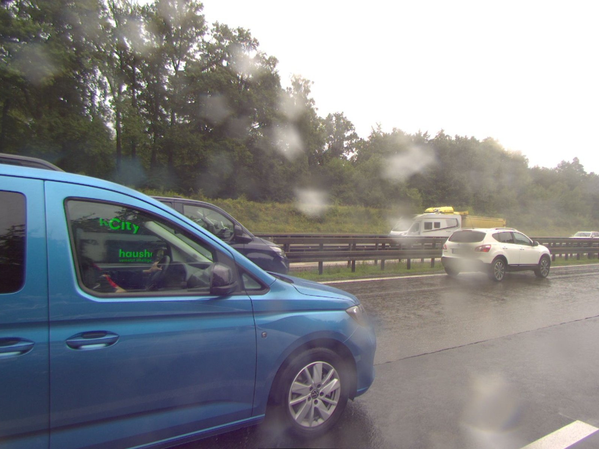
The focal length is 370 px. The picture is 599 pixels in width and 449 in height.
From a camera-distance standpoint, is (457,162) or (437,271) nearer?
(437,271)

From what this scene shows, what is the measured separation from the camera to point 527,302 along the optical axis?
12038mm

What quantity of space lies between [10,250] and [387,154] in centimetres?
7260

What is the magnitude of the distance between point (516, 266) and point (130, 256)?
12516 millimetres

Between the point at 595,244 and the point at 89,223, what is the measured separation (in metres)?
26.7

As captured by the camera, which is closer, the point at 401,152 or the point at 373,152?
the point at 373,152

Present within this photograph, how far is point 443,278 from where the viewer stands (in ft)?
37.4

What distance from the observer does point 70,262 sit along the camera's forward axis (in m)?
2.36

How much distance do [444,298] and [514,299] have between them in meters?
2.33

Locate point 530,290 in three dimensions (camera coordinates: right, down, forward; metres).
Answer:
(7.64, 2.08, 12.16)

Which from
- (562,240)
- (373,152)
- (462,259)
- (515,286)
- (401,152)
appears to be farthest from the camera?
(401,152)

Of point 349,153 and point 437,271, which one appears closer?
point 437,271

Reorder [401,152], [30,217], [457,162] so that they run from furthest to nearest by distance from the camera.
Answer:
1. [457,162]
2. [401,152]
3. [30,217]

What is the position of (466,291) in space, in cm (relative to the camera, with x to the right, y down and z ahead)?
(503, 195, 1108)

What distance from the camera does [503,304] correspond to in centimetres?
1145

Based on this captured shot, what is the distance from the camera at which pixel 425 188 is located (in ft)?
240

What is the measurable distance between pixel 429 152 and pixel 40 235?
80.1 m

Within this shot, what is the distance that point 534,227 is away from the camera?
75.1 meters

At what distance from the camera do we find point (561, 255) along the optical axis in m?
20.4

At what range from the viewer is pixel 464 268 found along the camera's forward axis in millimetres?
11108

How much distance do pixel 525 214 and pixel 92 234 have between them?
87.0 m

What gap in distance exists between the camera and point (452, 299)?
11322mm

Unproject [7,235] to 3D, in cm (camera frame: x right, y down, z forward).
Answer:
(-155, 6, 196)
